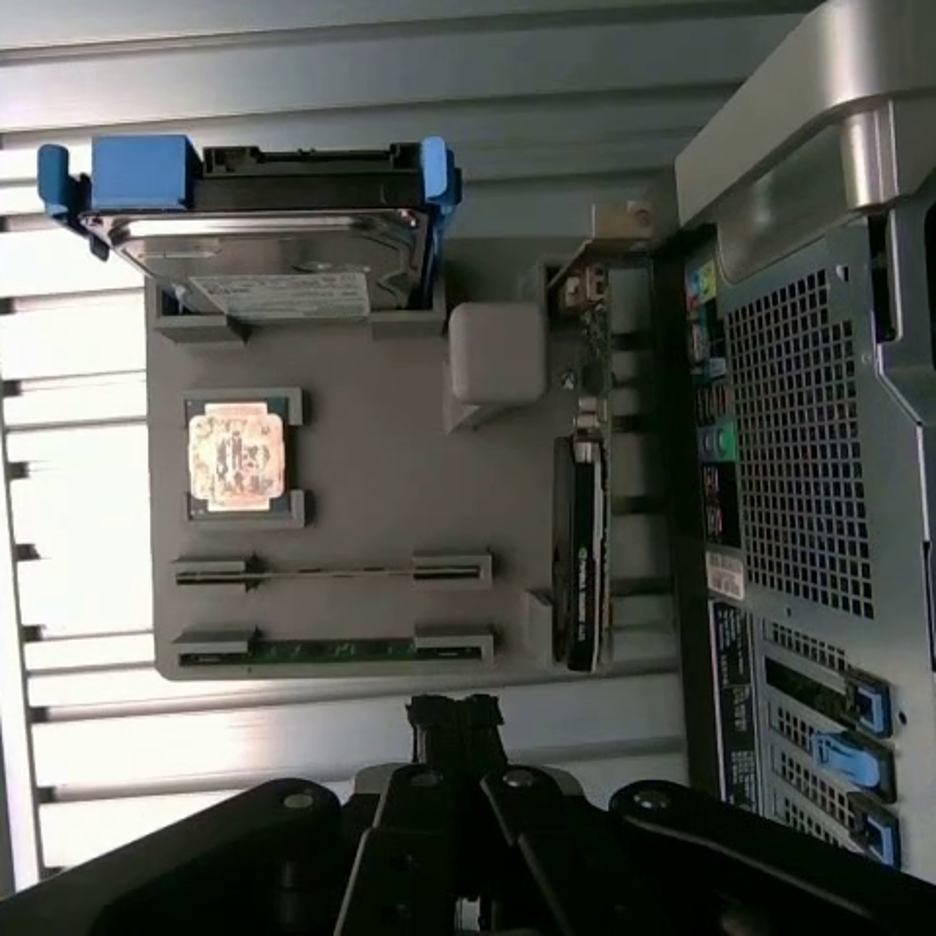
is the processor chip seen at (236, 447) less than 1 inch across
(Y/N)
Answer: N
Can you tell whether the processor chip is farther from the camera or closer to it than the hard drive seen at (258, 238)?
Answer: farther
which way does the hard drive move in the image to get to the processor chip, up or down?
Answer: down
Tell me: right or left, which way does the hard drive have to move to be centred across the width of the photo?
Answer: right
